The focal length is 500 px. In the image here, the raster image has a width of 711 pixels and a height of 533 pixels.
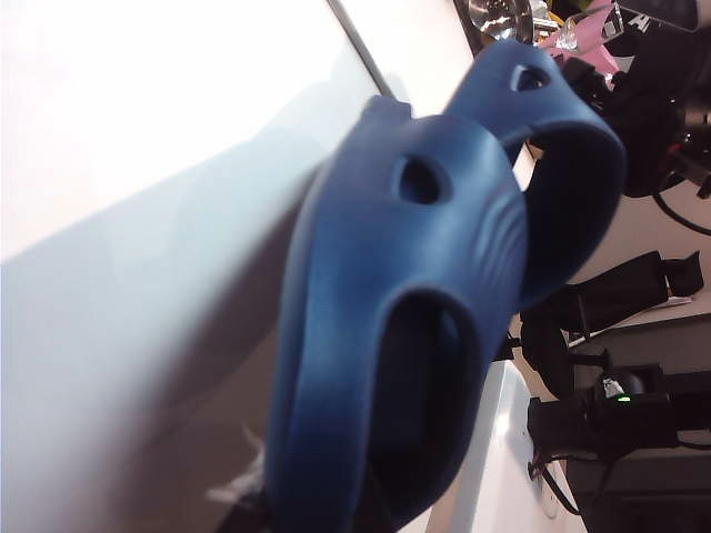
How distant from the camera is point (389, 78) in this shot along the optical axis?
0.46 m

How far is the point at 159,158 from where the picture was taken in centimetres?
20.8

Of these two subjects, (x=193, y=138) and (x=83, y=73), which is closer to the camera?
(x=83, y=73)

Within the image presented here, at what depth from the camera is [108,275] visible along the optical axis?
0.18 metres

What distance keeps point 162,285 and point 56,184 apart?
0.05m

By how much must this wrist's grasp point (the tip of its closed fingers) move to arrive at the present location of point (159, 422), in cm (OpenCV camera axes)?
(-6.3, 1.7, 8.4)

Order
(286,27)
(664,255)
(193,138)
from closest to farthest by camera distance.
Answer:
(193,138) → (286,27) → (664,255)

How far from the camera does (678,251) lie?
312.7 centimetres

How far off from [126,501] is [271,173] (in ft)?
0.56

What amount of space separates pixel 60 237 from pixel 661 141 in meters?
0.34

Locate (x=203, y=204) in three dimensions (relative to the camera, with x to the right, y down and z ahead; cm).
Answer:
(-7.1, -2.8, 22.4)

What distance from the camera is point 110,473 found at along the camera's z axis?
0.524 feet

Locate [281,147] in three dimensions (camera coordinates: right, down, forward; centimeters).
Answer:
(-4.8, -7.0, 29.0)

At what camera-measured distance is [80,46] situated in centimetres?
18.7

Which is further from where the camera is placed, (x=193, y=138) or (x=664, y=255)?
(x=664, y=255)

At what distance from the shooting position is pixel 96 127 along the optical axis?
0.606 feet

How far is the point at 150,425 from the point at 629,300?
3559 millimetres

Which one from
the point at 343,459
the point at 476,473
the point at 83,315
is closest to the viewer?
the point at 343,459

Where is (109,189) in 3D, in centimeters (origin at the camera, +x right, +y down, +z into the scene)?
(-9.3, -2.9, 18.4)

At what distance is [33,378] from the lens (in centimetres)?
14.7

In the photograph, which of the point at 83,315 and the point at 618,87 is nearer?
the point at 83,315

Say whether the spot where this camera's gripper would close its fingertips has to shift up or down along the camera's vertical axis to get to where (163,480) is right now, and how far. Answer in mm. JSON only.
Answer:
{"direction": "down", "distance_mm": 35}

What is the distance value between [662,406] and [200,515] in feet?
1.56

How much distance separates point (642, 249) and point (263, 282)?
11.511 ft

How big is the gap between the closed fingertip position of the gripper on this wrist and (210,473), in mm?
116

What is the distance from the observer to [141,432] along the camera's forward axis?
0.565 feet

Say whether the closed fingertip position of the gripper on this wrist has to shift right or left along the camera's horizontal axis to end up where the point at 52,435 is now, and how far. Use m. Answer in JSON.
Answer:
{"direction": "left", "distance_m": 0.081}
